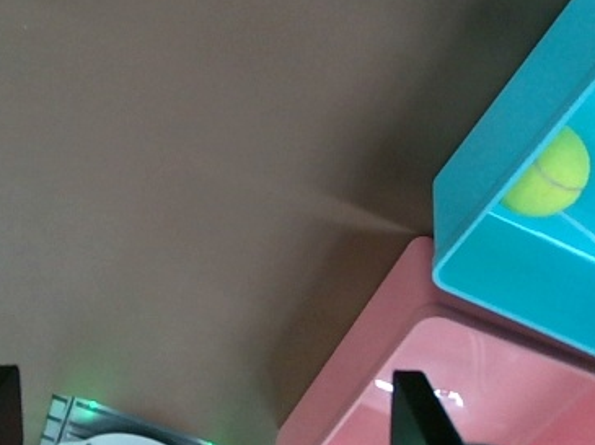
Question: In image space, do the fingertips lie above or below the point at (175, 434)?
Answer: Above.

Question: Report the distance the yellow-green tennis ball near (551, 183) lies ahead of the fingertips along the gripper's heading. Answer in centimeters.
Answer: ~23.8 cm.

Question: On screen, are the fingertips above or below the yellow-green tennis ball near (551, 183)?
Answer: Below.

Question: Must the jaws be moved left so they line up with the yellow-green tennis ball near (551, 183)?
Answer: Nope.

